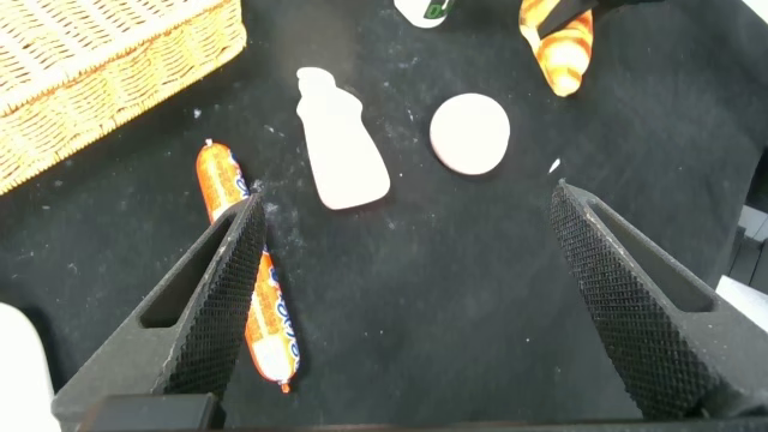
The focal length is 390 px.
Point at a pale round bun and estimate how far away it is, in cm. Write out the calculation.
Location: (471, 120)
Edges: (469, 94), (469, 174)
Span in the image = 174 - 94 = 80 px
Real span ≈ 6.8 cm
Distance = focal length · real span / span in the image = 390 · 6.8 / 80 = 33.1 cm
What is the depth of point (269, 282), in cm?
24.8
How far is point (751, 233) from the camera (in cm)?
44.4
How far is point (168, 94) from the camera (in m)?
0.29
